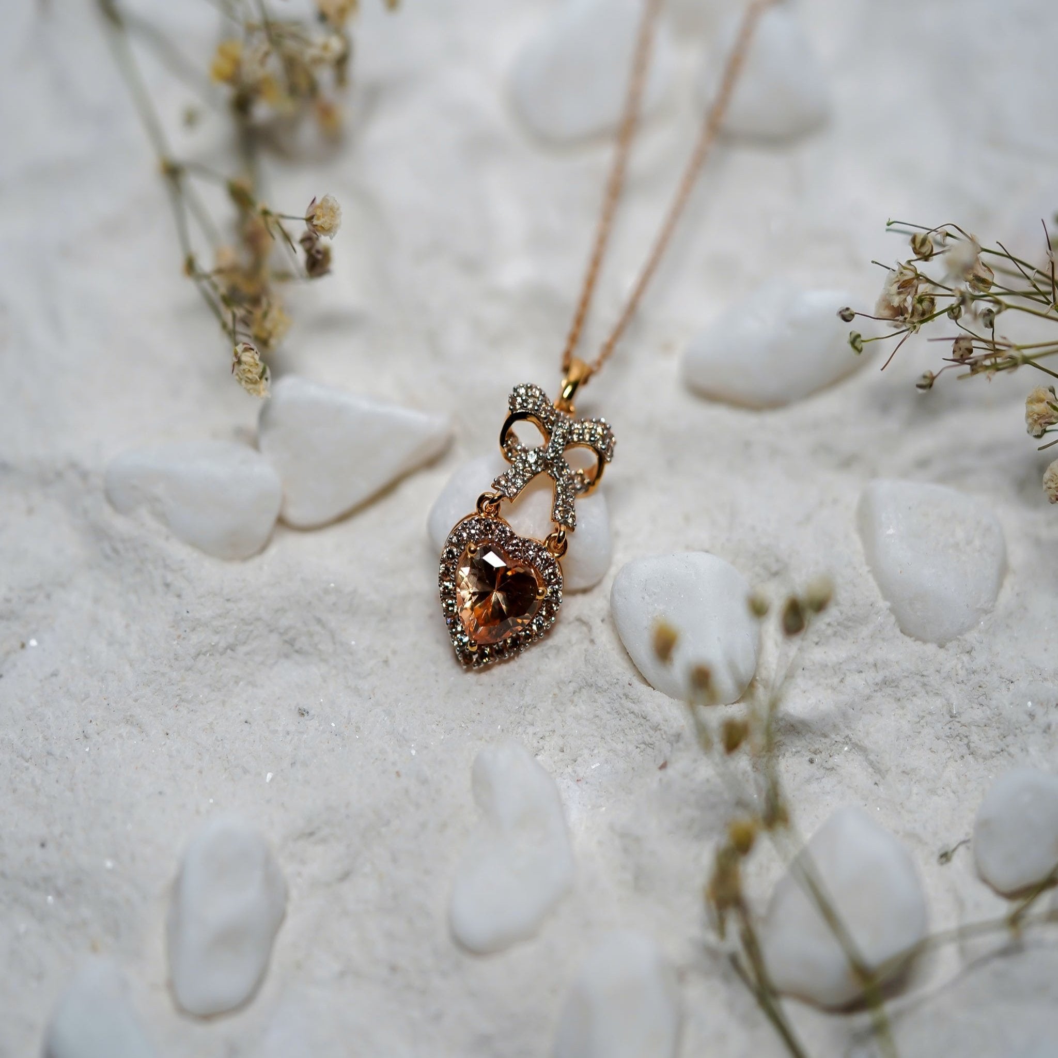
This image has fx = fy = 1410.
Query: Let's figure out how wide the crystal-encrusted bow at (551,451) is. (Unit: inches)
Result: about 0.5 inches
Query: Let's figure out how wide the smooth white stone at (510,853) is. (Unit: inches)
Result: about 0.3 inches
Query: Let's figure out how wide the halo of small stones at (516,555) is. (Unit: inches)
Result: about 0.5 inches
